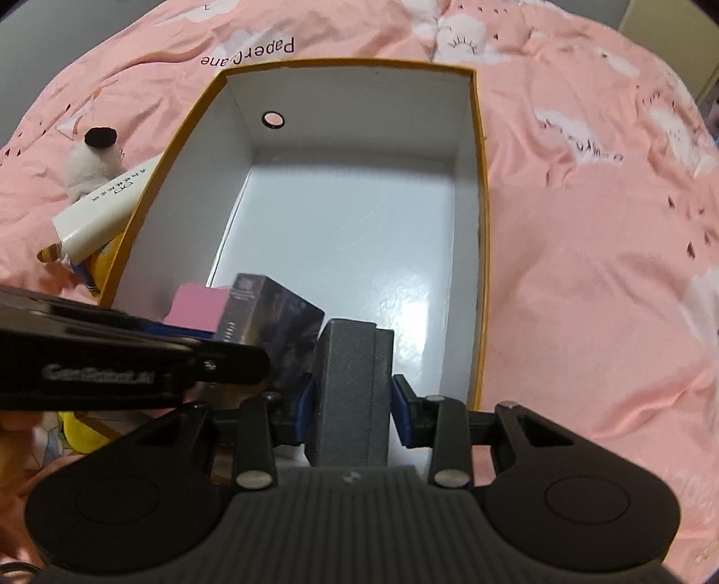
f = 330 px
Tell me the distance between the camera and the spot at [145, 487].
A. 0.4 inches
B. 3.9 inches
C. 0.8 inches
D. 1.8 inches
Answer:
D.
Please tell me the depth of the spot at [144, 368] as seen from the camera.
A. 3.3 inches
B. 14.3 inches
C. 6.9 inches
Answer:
A.
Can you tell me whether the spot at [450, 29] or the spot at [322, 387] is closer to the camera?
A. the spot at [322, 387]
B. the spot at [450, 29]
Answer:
A.
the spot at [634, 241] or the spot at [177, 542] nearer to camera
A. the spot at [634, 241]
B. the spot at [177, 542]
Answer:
B.
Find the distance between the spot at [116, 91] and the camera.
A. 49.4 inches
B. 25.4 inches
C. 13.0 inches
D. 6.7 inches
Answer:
C.
